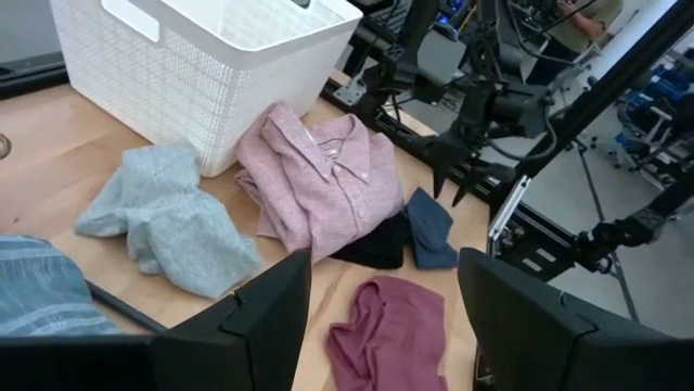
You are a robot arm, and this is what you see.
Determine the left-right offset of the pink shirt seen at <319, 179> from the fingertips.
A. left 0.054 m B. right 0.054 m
A.

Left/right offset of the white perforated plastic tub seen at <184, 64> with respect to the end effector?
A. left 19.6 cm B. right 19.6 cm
A.

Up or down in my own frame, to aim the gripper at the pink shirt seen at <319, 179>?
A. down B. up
A.

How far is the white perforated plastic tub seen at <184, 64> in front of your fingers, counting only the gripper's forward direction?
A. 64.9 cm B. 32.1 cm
B.

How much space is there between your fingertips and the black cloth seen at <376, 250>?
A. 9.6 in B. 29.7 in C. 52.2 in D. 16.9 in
D.

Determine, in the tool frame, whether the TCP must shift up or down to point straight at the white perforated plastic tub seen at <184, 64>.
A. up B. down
A.

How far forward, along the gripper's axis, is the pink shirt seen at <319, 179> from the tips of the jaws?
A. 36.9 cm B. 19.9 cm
A.

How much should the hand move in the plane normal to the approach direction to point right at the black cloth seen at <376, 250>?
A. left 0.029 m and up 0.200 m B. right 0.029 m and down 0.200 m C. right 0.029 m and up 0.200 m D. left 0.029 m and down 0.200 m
B.

